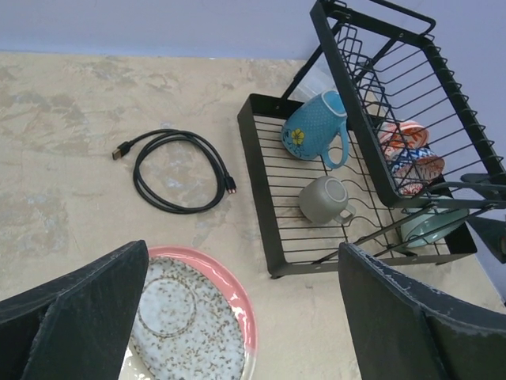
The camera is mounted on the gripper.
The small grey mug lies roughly 14 in from the fingertips.
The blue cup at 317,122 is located 16 in from the end effector's fingertips.
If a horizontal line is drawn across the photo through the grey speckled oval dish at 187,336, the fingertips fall above it.
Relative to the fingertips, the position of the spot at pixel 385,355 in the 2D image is lower.
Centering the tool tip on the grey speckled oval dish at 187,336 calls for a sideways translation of 3 in left.
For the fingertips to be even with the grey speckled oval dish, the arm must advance 2 in.
